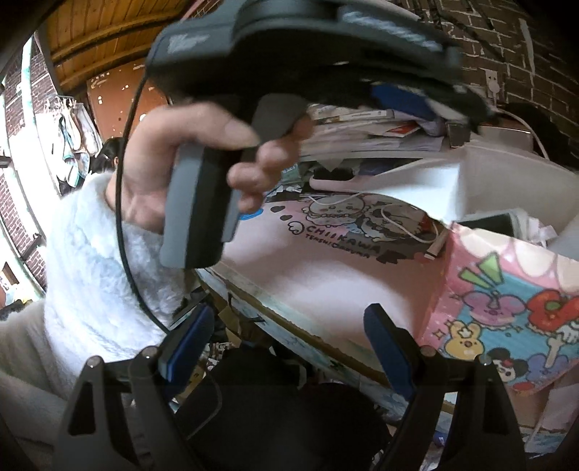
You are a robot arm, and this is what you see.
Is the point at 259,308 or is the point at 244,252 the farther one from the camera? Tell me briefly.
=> The farther one is the point at 244,252.
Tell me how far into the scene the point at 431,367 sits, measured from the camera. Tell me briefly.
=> I'd estimate 2.4 in.
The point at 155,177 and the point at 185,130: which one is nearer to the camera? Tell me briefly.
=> That would be the point at 185,130.
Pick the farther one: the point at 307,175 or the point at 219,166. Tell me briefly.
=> It would be the point at 307,175.
